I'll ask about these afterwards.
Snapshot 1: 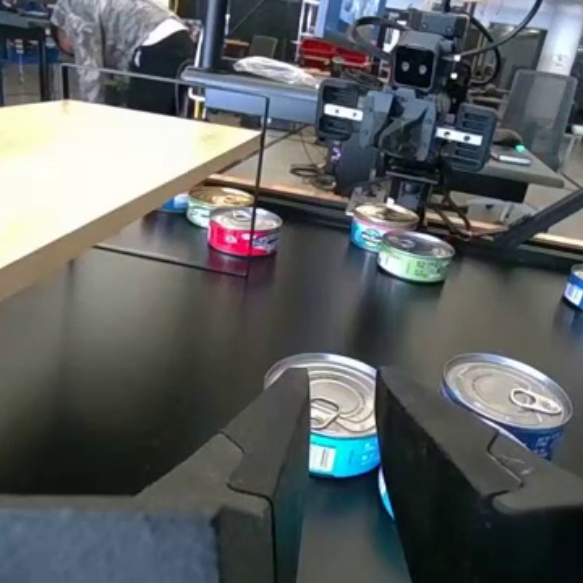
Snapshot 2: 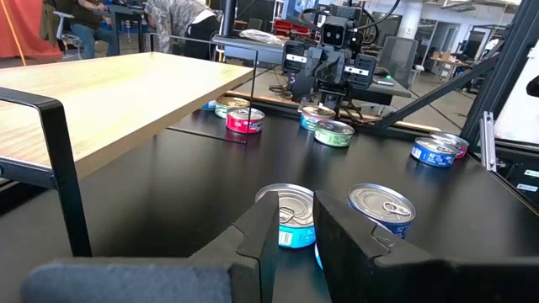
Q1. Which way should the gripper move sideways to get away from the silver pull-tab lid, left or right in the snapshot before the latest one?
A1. Left

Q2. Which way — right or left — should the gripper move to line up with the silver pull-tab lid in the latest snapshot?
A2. Right

